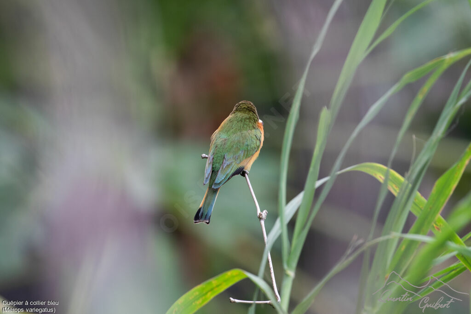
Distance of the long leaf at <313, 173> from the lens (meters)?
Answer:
0.661 metres
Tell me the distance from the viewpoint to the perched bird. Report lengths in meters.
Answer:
0.680 metres
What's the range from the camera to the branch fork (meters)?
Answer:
0.655 metres
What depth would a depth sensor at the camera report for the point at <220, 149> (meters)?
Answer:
0.672 metres
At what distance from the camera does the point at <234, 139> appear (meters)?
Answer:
0.693 metres
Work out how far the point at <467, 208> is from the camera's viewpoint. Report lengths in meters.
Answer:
0.578 metres
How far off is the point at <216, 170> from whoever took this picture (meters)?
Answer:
0.657 metres
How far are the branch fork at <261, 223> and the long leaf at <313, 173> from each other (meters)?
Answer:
0.080 metres
